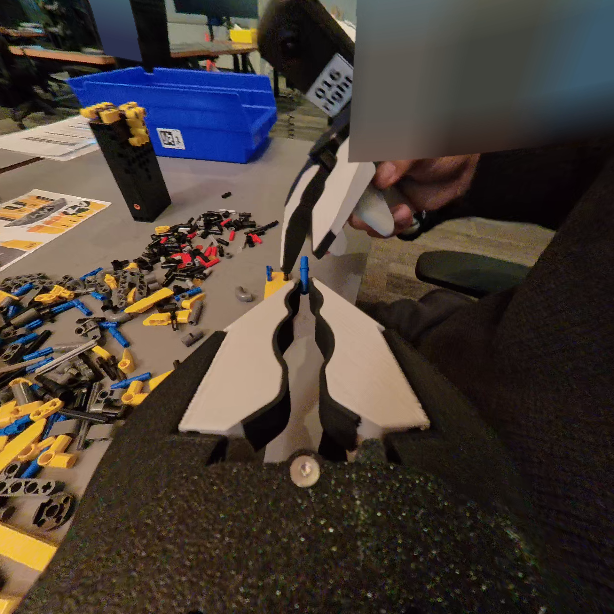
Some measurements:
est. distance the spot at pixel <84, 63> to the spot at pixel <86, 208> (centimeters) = 225
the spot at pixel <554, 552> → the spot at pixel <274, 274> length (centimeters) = 24
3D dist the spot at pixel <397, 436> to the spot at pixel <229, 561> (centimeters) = 4
